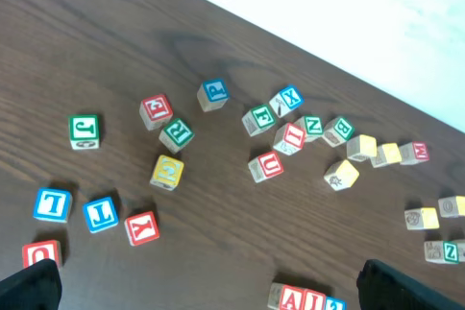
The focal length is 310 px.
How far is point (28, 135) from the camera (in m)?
0.353
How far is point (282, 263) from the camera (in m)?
0.406
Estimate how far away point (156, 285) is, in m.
0.353
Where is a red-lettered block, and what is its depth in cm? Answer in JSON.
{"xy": [141, 226], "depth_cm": 33.6}
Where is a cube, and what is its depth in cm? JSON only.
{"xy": [211, 95], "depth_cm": 40.2}
